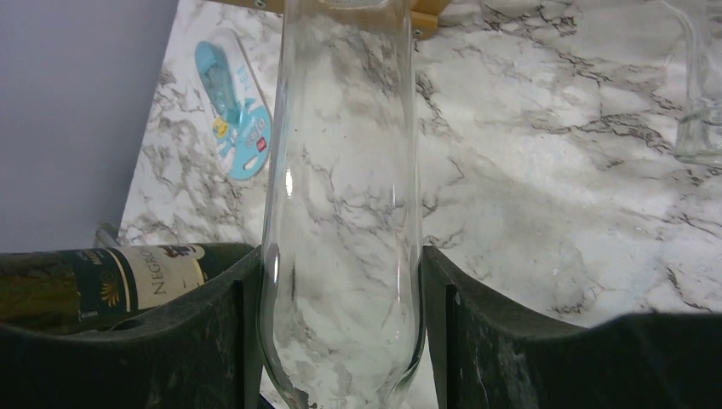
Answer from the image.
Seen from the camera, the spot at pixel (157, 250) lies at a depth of 10.6 inches.
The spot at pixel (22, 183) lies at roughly 16.8 inches from the camera.
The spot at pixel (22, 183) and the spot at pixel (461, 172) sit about 19.6 inches from each other.
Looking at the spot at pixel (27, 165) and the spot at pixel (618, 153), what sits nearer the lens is the spot at pixel (618, 153).
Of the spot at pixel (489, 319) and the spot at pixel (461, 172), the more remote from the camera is the spot at pixel (461, 172).
